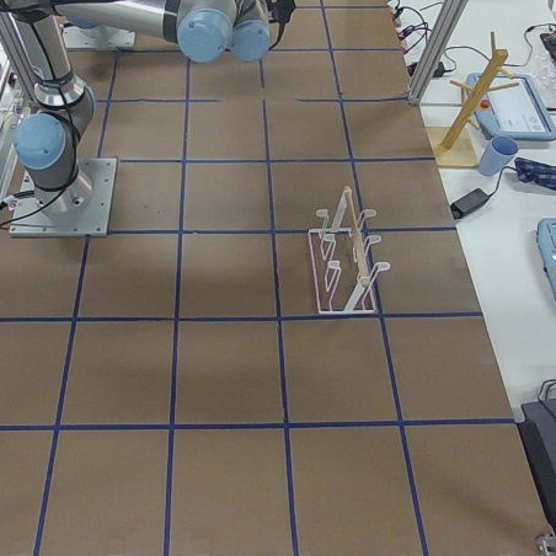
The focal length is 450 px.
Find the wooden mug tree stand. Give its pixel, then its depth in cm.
(454, 145), 139.8 cm
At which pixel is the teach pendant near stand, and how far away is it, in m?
(519, 112), 1.463 m
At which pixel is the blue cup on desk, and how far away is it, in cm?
(501, 149), 130.7 cm
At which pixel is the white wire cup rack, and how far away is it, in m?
(345, 272), 1.111 m
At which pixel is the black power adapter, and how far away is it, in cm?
(471, 201), 129.0 cm
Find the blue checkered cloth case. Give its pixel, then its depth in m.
(552, 176), 1.306 m
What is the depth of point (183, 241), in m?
1.162
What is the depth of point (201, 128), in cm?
135.6
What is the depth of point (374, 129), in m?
1.351
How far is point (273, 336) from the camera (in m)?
1.037
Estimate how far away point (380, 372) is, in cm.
99.8
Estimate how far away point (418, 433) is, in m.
0.932
